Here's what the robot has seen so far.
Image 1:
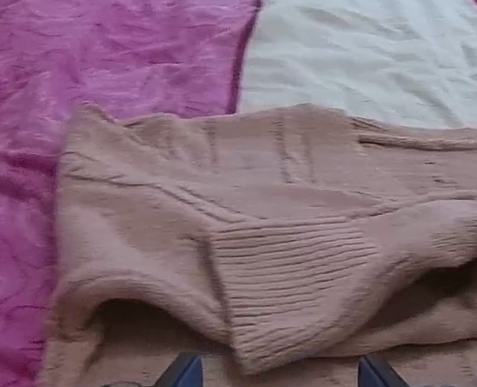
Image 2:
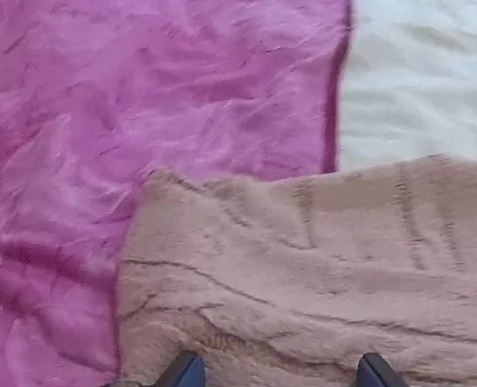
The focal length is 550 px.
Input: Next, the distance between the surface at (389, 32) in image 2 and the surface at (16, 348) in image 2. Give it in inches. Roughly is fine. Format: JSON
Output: {"answer_in": 14}
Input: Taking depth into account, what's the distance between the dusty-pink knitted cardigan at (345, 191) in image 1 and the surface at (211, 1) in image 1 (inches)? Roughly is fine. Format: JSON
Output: {"answer_in": 13}
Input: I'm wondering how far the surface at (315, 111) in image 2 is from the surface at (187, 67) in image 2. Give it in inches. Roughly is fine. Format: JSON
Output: {"answer_in": 4}
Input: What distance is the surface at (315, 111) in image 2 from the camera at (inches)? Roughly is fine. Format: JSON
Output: {"answer_in": 13}
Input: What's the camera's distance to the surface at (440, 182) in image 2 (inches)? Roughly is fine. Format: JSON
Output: {"answer_in": 10}
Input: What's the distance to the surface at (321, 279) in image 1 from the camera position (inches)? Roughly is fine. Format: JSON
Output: {"answer_in": 10}
